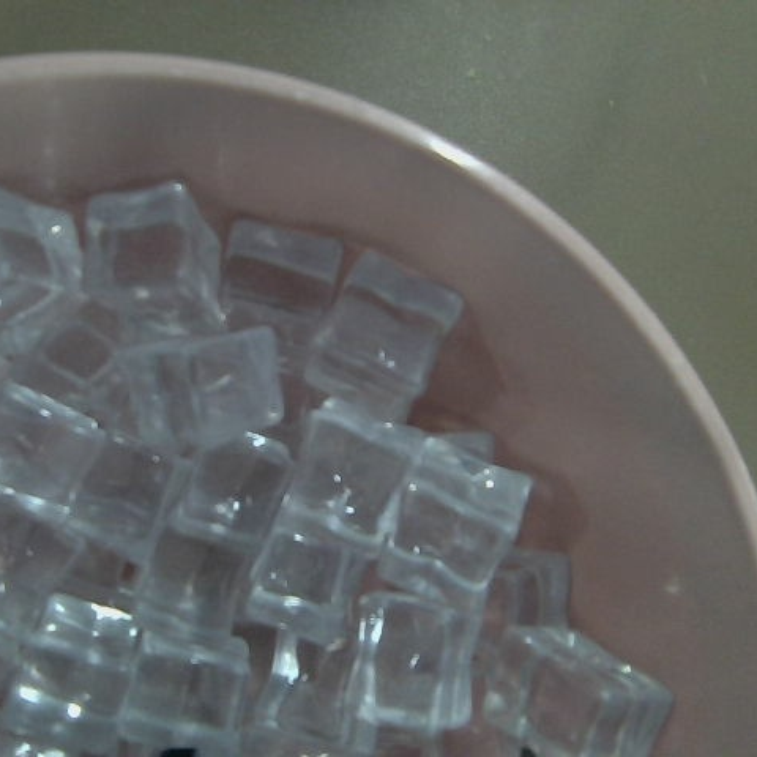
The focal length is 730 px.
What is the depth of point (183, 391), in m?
0.141
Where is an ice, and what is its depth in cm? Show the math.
Position in the image: (382, 331)
Endpoints: (350, 401), (414, 274)
Size in pixels = √((414 - 350)² + (401 - 274)²) = 142 px
Physical size ≈ 2.7 cm
Depth = focal length × physical size / size in pixels = 730 × 2.7 / 142 = 13.9 cm
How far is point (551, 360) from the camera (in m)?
0.132
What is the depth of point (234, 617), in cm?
15.1
